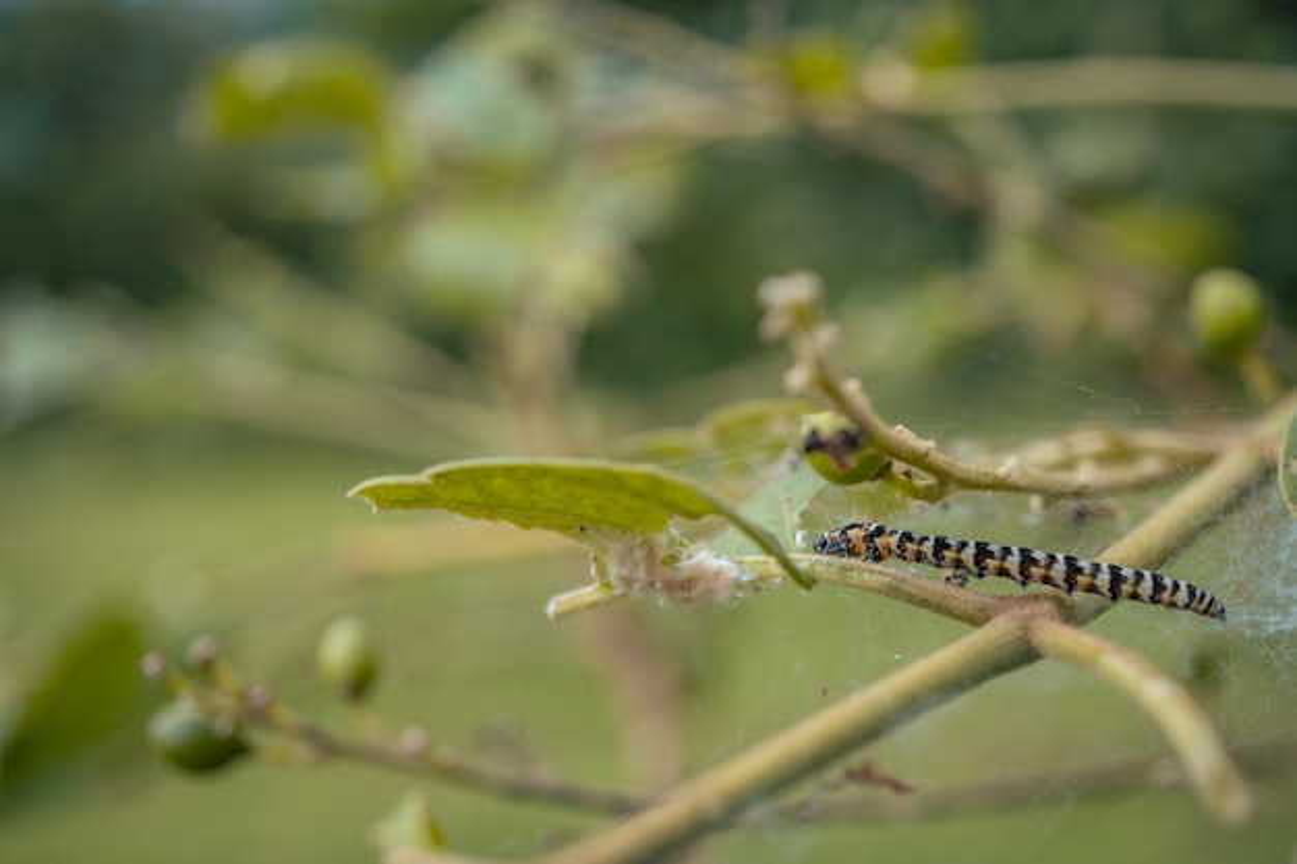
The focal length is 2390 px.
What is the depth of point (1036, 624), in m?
0.180
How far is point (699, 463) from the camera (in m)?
0.253
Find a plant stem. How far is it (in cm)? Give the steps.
Pixel: (1161, 709)
Endpoints: (1032, 620), (1254, 807)
Apparent size = √((1254 − 1032)² + (807 − 620)²) = 290 px
True size ≈ 2.0 cm
Depth = focal length × true size ÷ apparent size = 2390 × 2.0 ÷ 290 = 16.5 cm
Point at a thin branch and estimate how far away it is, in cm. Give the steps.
Pixel: (906, 444)
Endpoints: (765, 332), (1142, 485)
Apparent size = √((1142 − 765)² + (485 − 332)²) = 407 px
True size ≈ 3.1 cm
Depth = focal length × true size ÷ apparent size = 2390 × 3.1 ÷ 407 = 18.2 cm
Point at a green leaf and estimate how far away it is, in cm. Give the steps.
Pixel: (564, 500)
Endpoints: (361, 483), (813, 583)
Apparent size = √((813 − 361)² + (583 − 483)²) = 463 px
True size ≈ 3.7 cm
Depth = focal length × true size ÷ apparent size = 2390 × 3.7 ÷ 463 = 19.1 cm
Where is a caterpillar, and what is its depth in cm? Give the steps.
Pixel: (1014, 564)
Endpoints: (819, 535), (1221, 606)
Apparent size = √((1221 − 819)² + (606 − 535)²) = 408 px
True size ≈ 3.4 cm
Depth = focal length × true size ÷ apparent size = 2390 × 3.4 ÷ 408 = 19.9 cm
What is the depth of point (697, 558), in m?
0.201
